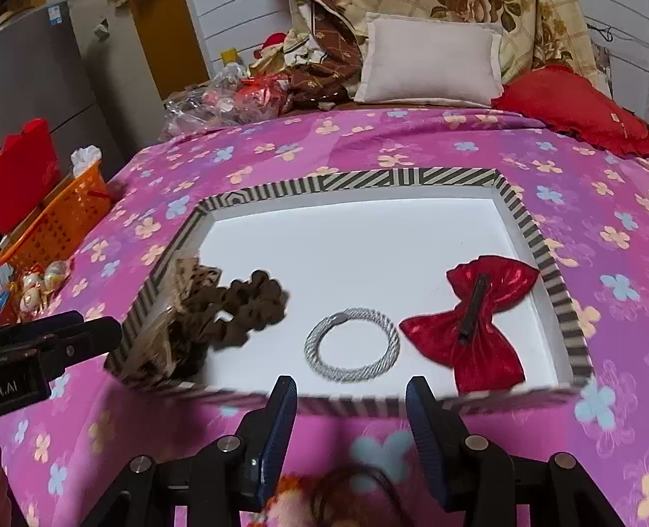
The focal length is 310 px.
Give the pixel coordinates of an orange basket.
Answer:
[58, 224]

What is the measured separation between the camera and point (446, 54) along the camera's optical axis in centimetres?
66.6

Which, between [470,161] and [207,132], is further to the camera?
[207,132]

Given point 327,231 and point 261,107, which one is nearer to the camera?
point 327,231

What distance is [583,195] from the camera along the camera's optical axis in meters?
0.275

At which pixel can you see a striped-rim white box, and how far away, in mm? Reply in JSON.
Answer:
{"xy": [344, 179], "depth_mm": 307}

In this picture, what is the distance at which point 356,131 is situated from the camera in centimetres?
48.8

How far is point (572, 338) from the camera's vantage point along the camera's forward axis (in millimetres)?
131

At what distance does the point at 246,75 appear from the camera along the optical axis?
89.3 centimetres

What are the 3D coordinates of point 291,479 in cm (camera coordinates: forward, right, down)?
(13.9, -2.1, 11.8)

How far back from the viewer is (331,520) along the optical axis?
0.113 metres

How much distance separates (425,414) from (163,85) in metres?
1.642

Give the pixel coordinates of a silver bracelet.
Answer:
(352,345)

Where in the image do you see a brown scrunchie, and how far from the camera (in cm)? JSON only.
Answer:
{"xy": [249, 313], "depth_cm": 21.8}

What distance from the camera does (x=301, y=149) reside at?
437 mm

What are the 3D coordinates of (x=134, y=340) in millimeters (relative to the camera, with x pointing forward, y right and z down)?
(223, -167, 60)

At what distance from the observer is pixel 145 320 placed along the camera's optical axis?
240 mm

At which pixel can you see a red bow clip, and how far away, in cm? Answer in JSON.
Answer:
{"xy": [478, 323], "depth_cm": 17.2}

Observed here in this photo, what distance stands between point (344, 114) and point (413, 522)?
25.61 inches

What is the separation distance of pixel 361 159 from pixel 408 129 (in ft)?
0.319

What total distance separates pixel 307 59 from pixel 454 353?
0.964m
